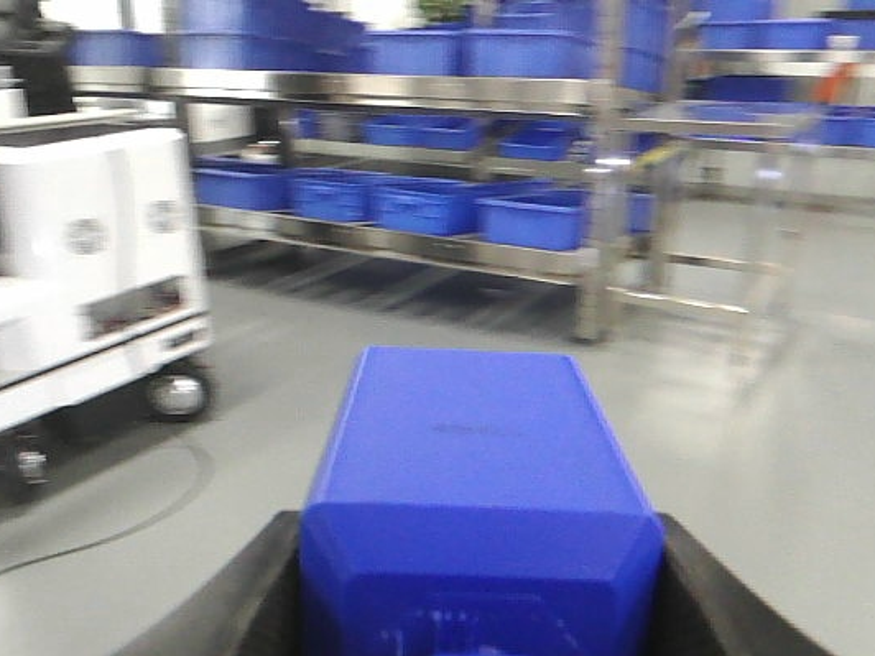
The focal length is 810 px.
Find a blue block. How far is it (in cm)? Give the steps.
Location: (476, 495)
Edge pixels: (301, 568), (658, 568)
Span in pixels = 658 - 301 = 357 px
Real span ≈ 4.8 cm
Distance from the camera = focal length · real span / span in pixels = 810 · 4.8 / 357 = 10.9 cm
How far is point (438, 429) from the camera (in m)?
0.14
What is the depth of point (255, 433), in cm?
238.4
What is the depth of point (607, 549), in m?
0.11
